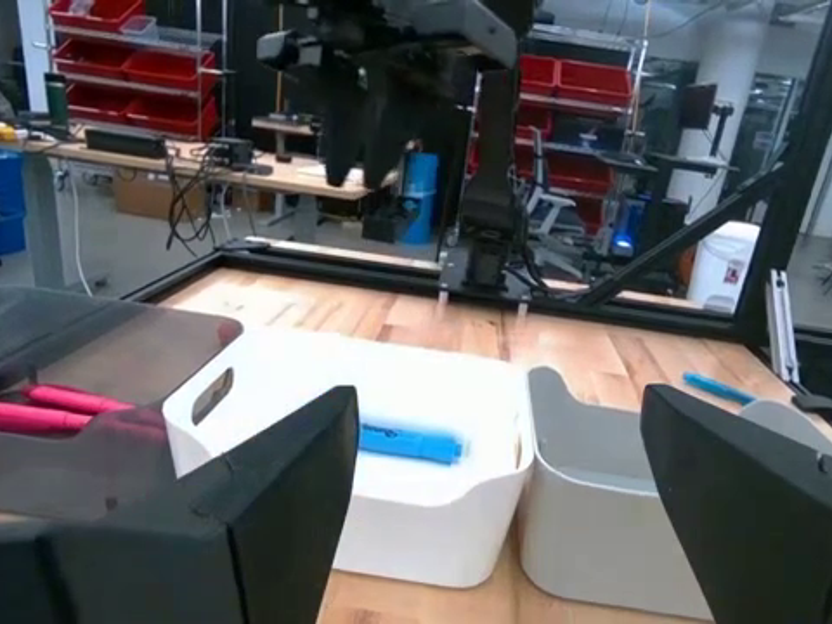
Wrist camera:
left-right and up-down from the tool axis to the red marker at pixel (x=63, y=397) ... left by 0.290 meters, down by 0.133 meters
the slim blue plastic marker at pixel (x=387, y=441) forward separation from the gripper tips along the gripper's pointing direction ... 0.251 meters
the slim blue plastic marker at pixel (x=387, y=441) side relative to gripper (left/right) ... left
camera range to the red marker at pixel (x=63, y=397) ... 0.395 meters
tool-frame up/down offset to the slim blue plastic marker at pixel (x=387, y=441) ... down by 0.165 meters
